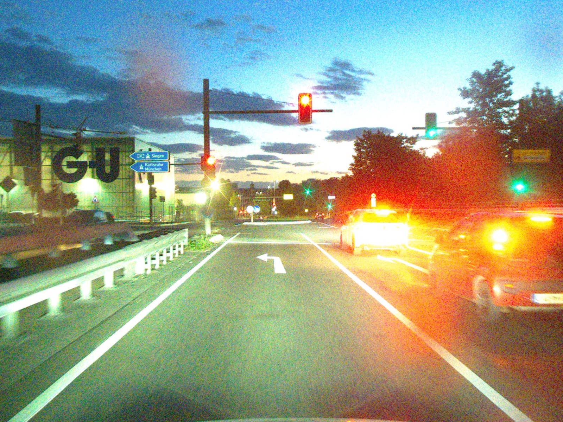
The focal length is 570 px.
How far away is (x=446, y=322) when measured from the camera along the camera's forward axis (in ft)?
25.2

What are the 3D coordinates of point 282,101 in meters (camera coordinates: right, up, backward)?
(0.06, 4.95, -27.03)

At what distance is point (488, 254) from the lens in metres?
7.82

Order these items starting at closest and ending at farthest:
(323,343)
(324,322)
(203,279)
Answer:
1. (323,343)
2. (324,322)
3. (203,279)

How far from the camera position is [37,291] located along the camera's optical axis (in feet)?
19.9

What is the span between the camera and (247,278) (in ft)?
39.4

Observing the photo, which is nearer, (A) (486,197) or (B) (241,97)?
(B) (241,97)

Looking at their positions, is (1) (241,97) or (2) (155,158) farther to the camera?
(2) (155,158)

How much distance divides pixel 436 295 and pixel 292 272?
4.06 metres

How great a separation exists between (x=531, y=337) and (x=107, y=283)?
7065mm

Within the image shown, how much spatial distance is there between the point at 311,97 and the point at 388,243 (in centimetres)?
1093

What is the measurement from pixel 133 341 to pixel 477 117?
1838 inches

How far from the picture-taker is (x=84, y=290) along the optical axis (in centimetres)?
890

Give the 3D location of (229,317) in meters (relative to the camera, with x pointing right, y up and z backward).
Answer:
(-0.71, -1.40, -7.84)

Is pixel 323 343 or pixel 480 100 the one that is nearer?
pixel 323 343

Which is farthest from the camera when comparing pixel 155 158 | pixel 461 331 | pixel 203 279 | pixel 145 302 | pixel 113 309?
pixel 155 158

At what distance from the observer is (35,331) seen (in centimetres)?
687

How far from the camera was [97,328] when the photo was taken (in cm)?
701

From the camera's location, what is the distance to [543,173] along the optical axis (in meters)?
38.2

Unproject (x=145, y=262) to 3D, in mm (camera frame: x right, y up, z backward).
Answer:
(-2984, -1072, -12477)

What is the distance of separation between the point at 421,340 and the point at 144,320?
3.60m

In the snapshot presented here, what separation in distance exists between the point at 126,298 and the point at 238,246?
40.6 feet

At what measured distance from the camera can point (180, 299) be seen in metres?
9.19
